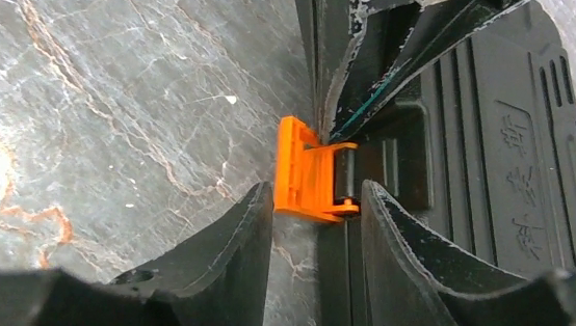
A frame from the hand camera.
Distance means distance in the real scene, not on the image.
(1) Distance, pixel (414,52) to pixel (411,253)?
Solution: 3.7 inches
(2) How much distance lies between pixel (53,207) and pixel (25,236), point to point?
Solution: 0.5 inches
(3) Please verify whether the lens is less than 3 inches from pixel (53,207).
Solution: no
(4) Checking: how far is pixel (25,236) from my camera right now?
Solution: 6.3 inches
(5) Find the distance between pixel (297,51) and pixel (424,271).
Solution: 7.2 inches
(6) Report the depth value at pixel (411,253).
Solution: 3.4 inches
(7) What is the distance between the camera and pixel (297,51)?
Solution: 9.4 inches
